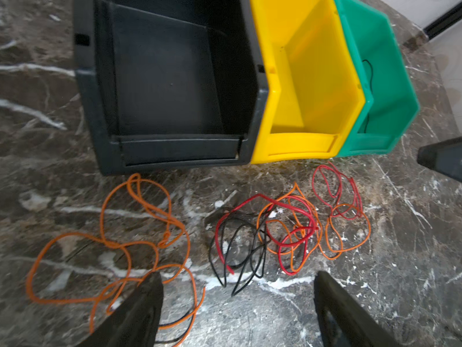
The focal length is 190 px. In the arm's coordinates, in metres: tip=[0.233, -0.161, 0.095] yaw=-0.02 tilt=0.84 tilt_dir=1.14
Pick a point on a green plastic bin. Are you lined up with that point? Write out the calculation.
Green plastic bin: at (391, 109)
Where the gripper would land, going straight down: (194, 262)
Gap right in the picture ≈ 0.257 m
Gap up in the picture ≈ 0.180 m
Picture right, in the arm's axes = (cos(yaw), sin(yaw)) = (cos(-0.02), sin(-0.02)) = (1.000, -0.020)
Picture up, in the arm's axes = (-sin(yaw), cos(yaw)) = (0.020, 1.000)
Move = gap right · picture right + gap up · picture up = 0.257 · (1.000, -0.020) + 0.180 · (0.020, 1.000) = (0.261, 0.175) m
Goal = tip + move = (0.233, -0.161) + (0.261, 0.175) = (0.494, 0.014) m
Distance to move = √(0.261² + 0.175²) = 0.314 m
Lined up (within 0.02 m)? 0.314 ≥ 0.02, so no
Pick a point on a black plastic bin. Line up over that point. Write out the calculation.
Black plastic bin: at (170, 73)
Where the gripper would land, going straight down: (194, 262)
Gap right in the picture ≈ -0.036 m
Gap up in the picture ≈ 0.171 m
Picture right, in the arm's axes = (cos(yaw), sin(yaw)) = (cos(-0.02), sin(-0.02)) = (1.000, -0.020)
Picture up, in the arm's axes = (-sin(yaw), cos(yaw)) = (0.020, 1.000)
Move = gap right · picture right + gap up · picture up = -0.036 · (1.000, -0.020) + 0.171 · (0.020, 1.000) = (-0.033, 0.172) m
Goal = tip + move = (0.233, -0.161) + (-0.033, 0.172) = (0.200, 0.011) m
Distance to move = √((-0.033)² + 0.172²) = 0.175 m
Lined up before moving (within 0.02 m)? 0.175 ≥ 0.02, so no
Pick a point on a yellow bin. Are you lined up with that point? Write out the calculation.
Yellow bin: at (316, 99)
Where the gripper would land, going straight down: (194, 262)
Gap right in the picture ≈ 0.136 m
Gap up in the picture ≈ 0.174 m
Picture right, in the arm's axes = (cos(yaw), sin(yaw)) = (cos(-0.02), sin(-0.02)) = (1.000, -0.020)
Picture up, in the arm's axes = (-sin(yaw), cos(yaw)) = (0.020, 1.000)
Move = gap right · picture right + gap up · picture up = 0.136 · (1.000, -0.020) + 0.174 · (0.020, 1.000) = (0.139, 0.171) m
Goal = tip + move = (0.233, -0.161) + (0.139, 0.171) = (0.372, 0.010) m
Distance to move = √(0.139² + 0.171²) = 0.220 m
Lined up (within 0.02 m)? 0.220 ≥ 0.02, so no
